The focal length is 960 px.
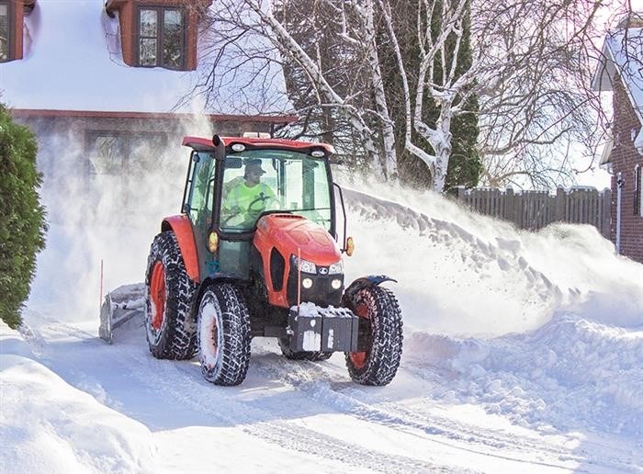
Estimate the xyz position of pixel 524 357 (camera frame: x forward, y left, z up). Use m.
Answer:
(8.54, -1.82, -1.08)

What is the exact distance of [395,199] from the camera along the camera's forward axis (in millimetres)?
13555

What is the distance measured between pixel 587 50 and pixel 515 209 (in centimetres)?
1222

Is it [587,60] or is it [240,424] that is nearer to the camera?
[240,424]

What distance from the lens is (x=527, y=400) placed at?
24.3ft

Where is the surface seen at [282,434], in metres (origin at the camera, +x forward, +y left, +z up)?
(6.53, 0.27, -1.35)

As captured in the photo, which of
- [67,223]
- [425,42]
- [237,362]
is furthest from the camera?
[425,42]

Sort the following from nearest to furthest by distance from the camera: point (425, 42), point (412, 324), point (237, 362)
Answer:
point (237, 362) → point (412, 324) → point (425, 42)

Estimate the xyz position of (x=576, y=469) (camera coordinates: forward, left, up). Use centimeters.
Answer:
(576, -154, -140)

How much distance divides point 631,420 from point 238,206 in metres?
3.85

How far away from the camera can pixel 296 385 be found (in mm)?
8211

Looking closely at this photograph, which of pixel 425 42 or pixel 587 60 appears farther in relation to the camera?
pixel 425 42

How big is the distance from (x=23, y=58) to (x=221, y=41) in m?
4.48

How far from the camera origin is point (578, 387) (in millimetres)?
7676

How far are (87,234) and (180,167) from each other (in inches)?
89.9

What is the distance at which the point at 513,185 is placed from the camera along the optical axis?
33781mm

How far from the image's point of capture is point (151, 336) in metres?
9.46

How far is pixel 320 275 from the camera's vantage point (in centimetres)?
799

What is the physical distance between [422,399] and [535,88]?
11.2 feet

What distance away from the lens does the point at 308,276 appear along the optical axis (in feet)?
26.1

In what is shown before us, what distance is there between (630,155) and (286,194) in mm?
14325

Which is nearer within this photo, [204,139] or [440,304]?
[204,139]

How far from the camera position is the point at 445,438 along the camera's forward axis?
6461 millimetres
